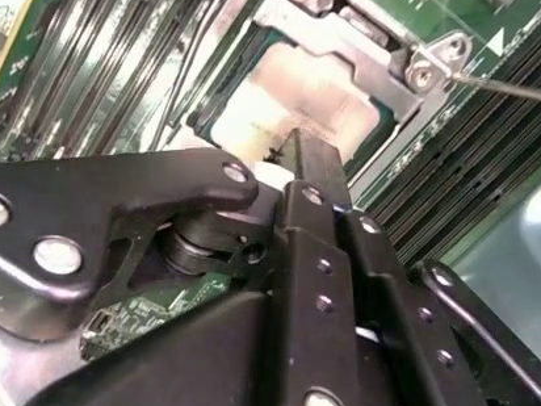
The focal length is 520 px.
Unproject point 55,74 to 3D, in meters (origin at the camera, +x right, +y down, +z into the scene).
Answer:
(-0.065, -0.039, 0.157)

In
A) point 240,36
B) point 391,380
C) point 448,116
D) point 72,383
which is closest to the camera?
point 72,383

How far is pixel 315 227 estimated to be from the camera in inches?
4.24

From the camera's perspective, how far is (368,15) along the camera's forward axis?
0.493 feet

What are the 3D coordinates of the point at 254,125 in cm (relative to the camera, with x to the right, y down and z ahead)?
(-0.5, -2.4, 16.4)

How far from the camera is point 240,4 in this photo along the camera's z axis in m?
0.150

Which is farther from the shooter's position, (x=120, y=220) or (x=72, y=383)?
(x=120, y=220)

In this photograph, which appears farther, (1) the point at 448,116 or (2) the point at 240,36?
(1) the point at 448,116

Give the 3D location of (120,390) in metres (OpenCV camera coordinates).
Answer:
(-0.018, 0.022, 0.061)

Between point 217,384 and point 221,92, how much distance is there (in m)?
0.109

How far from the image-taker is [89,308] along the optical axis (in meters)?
0.072

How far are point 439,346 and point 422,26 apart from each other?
10.6 cm

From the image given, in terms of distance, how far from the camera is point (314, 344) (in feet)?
0.239

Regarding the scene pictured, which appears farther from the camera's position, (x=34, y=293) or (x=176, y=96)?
(x=176, y=96)

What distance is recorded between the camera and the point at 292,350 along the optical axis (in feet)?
0.229

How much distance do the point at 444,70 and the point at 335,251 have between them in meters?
0.088

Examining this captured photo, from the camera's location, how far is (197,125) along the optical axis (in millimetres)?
166

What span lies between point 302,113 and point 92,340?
0.139 meters

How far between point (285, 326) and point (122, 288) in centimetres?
3.8

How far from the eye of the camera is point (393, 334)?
9.0 cm

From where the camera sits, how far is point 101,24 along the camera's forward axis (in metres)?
0.150

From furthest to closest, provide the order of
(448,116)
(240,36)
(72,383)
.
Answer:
(448,116), (240,36), (72,383)
